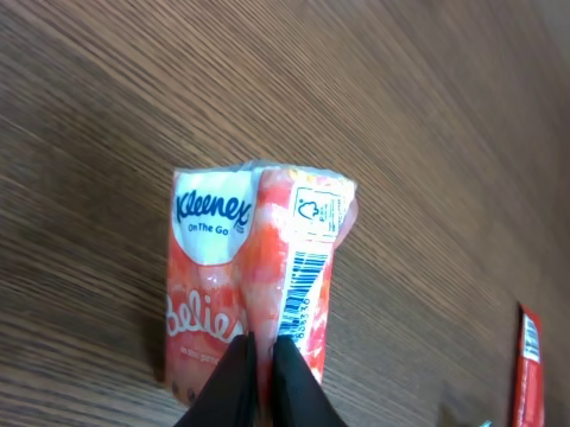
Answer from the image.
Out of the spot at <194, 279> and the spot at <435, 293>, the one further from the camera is the spot at <435, 293>.
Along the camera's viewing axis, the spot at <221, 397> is 2.5 in out.
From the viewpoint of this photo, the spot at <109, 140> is 4.9 in away.
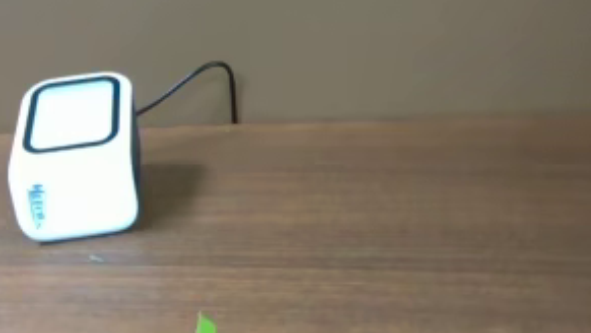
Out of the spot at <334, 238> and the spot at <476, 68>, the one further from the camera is the spot at <476, 68>.
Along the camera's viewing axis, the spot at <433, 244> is 17.4 in out.
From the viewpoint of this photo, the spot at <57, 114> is 19.7 in away.
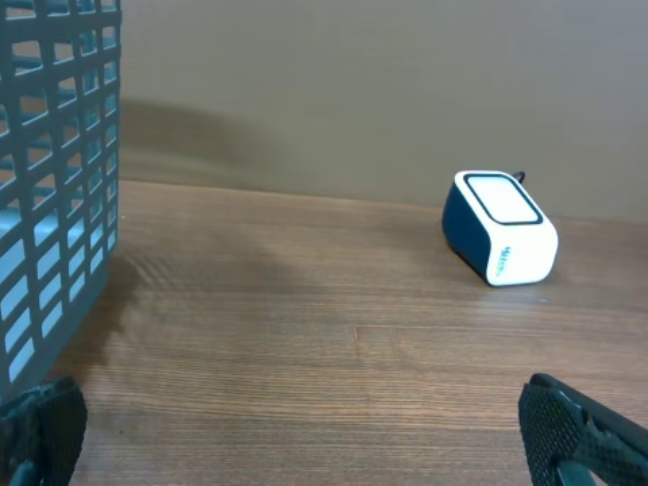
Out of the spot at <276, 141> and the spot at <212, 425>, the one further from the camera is the spot at <276, 141>.
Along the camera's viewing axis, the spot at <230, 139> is 23.2 in out.
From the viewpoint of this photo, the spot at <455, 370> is 14.2 in away.
